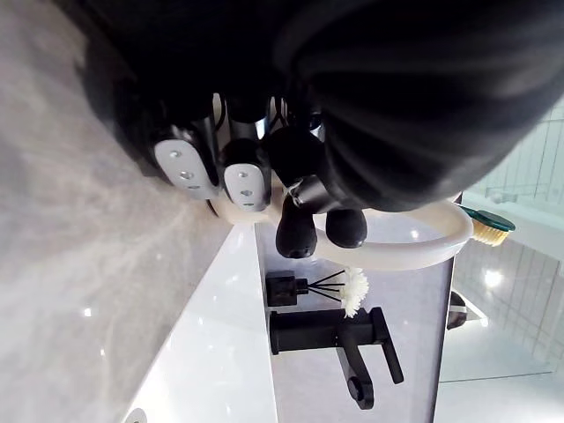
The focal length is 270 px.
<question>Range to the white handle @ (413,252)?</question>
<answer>128 mm from the camera.</answer>
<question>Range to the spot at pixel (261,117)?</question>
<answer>87 mm from the camera.</answer>
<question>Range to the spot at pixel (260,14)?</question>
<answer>50 mm from the camera.</answer>
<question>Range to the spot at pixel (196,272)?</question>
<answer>136 mm from the camera.</answer>
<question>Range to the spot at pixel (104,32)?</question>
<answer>59 mm from the camera.</answer>
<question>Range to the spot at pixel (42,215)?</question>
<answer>45 mm from the camera.</answer>
